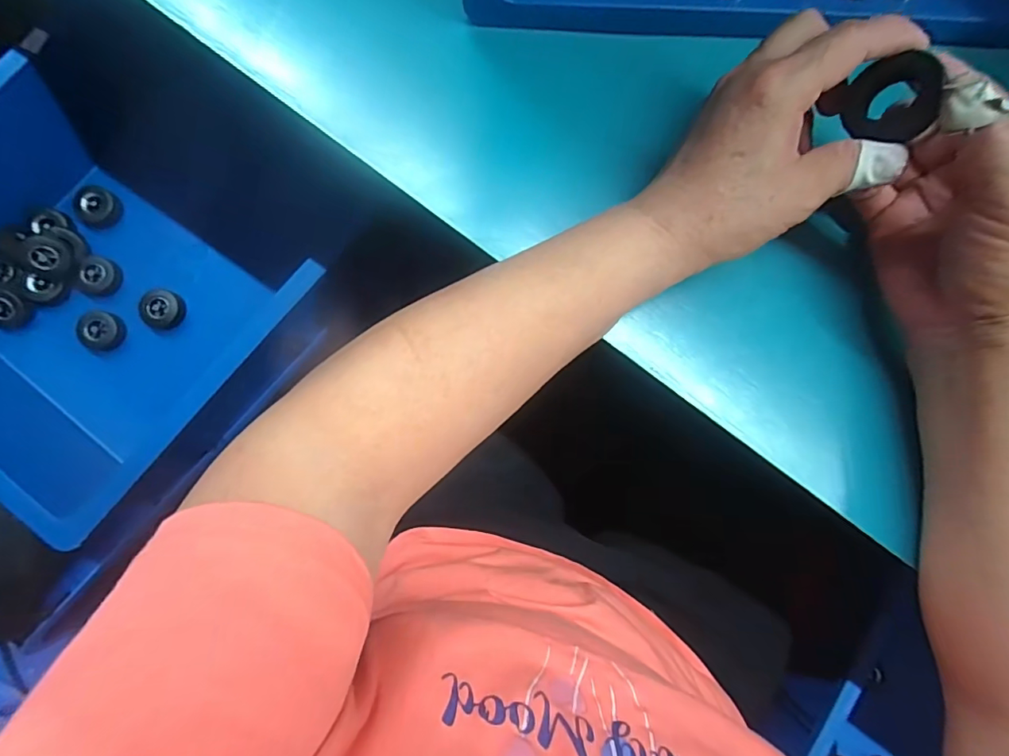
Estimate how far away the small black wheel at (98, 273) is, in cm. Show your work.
Edge pixels: (75, 278), (122, 278)
True span: about 4.6 cm
Apparent span = 122 - 75 = 47 px
Focal length: about 490 px
Distance = focal length * true span / apparent span = 490 * 4.6 / 47 = 48.0 cm
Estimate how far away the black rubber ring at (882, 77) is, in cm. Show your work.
Edge pixels: (843, 97), (943, 97)
True span: about 4.9 cm
Apparent span = 943 - 843 = 100 px
Distance = focal length * true span / apparent span = 490 * 4.9 / 100 = 24.0 cm
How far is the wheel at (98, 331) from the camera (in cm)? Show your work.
Edge pixels: (75, 331), (126, 331)
True span: about 4.9 cm
Apparent span = 126 - 75 = 51 px
Distance = focal length * true span / apparent span = 490 * 4.9 / 51 = 47.1 cm
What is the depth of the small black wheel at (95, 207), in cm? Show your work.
Edge pixels: (73, 207), (122, 207)
True span: about 4.8 cm
Apparent span = 122 - 73 = 49 px
Distance = focal length * true span / apparent span = 490 * 4.8 / 49 = 48.0 cm
